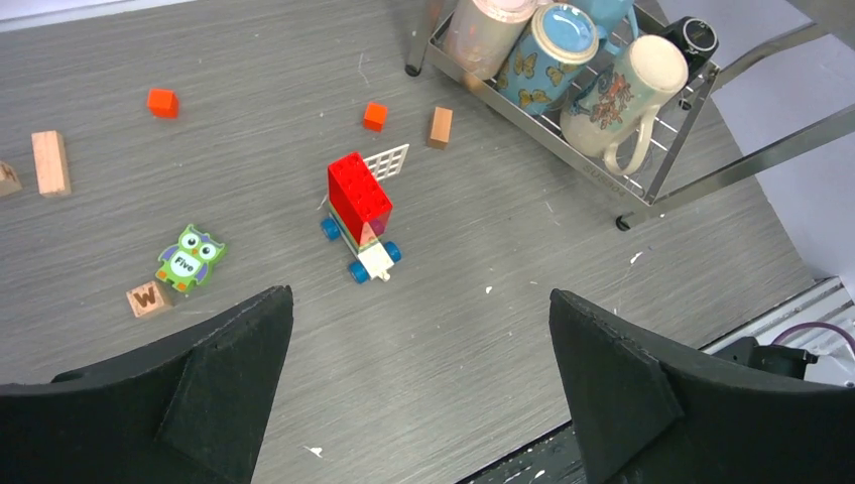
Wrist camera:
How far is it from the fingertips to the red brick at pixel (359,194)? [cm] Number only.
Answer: 26.3
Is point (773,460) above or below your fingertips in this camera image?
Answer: below
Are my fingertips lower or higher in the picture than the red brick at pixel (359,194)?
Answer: lower
